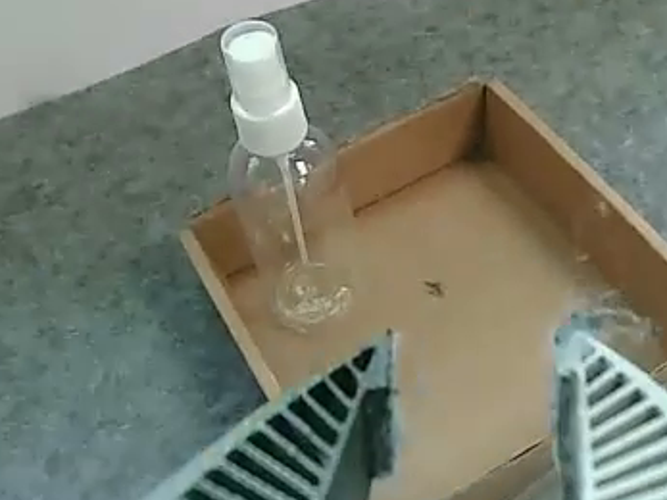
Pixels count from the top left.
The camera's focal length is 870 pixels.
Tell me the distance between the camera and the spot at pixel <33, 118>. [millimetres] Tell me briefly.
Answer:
495 millimetres from the camera.
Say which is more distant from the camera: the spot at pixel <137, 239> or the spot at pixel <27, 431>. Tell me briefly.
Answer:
The spot at pixel <137, 239> sits farther back.
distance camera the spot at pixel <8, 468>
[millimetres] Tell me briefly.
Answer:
Its depth is about 358 millimetres.
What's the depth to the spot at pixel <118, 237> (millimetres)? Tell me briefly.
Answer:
431 millimetres.
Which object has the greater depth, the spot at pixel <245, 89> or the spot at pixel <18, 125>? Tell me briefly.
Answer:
The spot at pixel <18, 125> is more distant.
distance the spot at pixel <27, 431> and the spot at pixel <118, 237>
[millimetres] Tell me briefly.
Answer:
Around 103 millimetres.
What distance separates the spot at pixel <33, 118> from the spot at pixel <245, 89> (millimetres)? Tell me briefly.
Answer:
~247 millimetres
